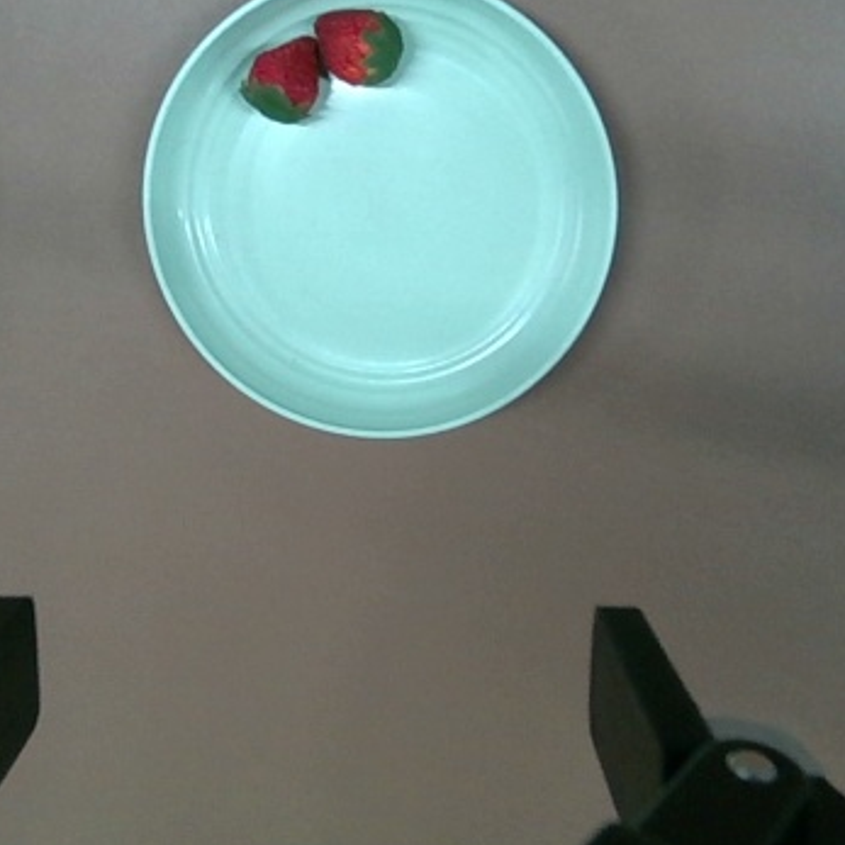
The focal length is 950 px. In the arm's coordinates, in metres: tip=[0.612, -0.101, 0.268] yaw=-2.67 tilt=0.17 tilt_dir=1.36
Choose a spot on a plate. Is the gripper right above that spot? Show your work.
Plate: at (385, 261)
Where the gripper would land: (418, 311)
Gap right in the image ≈ -0.015 m
Gap up in the image ≈ 0.022 m
Image right, in the arm's axes = (cos(yaw), sin(yaw)) = (cos(-2.67), sin(-2.67)) = (-0.891, -0.454)
Image up, in the arm's axes = (-sin(yaw), cos(yaw)) = (0.454, -0.891)
Move = gap right × image right + gap up × image up = -0.015 × (-0.891, -0.454) + 0.022 × (0.454, -0.891) = (0.023, -0.013) m
New position = tip + move = (0.612, -0.101) + (0.023, -0.013) = (0.635, -0.114) m
Distance to move = √(0.023² + (-0.013)²) = 0.026 m
Lined up (within 0.02 m)? 0.026 ≥ 0.02, so no
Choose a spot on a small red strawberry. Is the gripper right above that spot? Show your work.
Small red strawberry: at (359, 37)
Where the gripper would land: (418, 311)
Gap right in the image ≈ -0.021 m
Gap up in the image ≈ 0.116 m
Image right, in the arm's axes = (cos(yaw), sin(yaw)) = (cos(-2.67), sin(-2.67)) = (-0.891, -0.454)
Image up, in the arm's axes = (-sin(yaw), cos(yaw)) = (0.454, -0.891)
Move = gap right × image right + gap up × image up = -0.021 × (-0.891, -0.454) + 0.116 × (0.454, -0.891) = (0.071, -0.094) m
New position = tip + move = (0.612, -0.101) + (0.071, -0.094) = (0.683, -0.195) m
Distance to move = √(0.071² + (-0.094)²) = 0.118 m
Lined up (within 0.02 m)? 0.118 ≥ 0.02, so no
